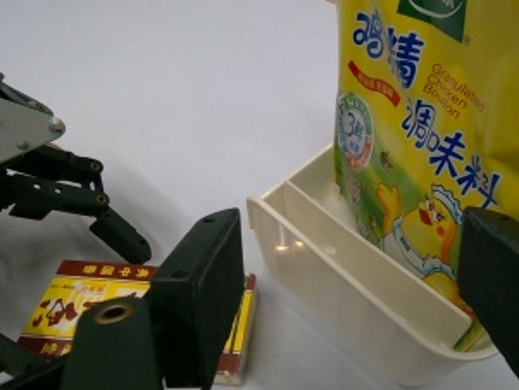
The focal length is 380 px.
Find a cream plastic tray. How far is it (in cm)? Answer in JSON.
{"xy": [376, 304], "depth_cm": 14.6}
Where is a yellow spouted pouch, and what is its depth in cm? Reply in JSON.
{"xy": [500, 90], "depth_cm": 11.0}
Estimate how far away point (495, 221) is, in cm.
8.8
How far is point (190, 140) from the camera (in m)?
0.332
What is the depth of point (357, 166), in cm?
20.9
